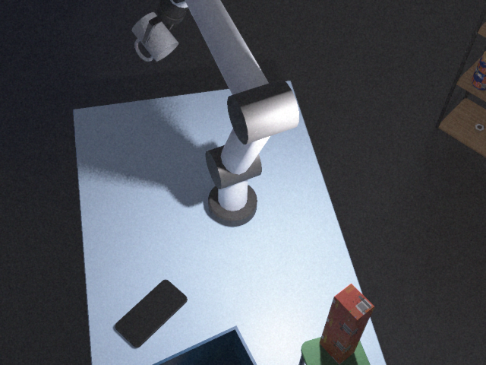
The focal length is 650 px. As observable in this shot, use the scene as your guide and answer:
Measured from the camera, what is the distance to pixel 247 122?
1120 millimetres

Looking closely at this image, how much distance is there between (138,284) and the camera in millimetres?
1496

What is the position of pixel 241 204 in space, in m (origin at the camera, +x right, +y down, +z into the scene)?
(-0.003, 0.054, 1.569)

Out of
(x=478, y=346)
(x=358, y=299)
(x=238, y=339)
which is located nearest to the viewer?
(x=358, y=299)

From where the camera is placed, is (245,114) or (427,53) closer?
(245,114)

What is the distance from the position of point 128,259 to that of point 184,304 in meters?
0.177

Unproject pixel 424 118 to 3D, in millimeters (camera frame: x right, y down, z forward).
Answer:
(737, -260, 2642)

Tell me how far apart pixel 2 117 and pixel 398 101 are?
160.0cm

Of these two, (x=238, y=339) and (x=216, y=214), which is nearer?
(x=238, y=339)

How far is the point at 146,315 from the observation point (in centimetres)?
144.2

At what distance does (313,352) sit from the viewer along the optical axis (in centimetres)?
111.5

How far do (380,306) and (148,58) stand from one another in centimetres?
109.6

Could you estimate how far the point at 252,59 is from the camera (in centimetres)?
124.5

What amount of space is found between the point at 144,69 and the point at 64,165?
0.571m

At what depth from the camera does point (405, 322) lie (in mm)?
2126

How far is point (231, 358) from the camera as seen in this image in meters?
1.396

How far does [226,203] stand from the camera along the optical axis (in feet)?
5.097

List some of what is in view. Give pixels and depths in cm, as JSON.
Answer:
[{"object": "mug", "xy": [156, 40], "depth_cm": 174.8}]
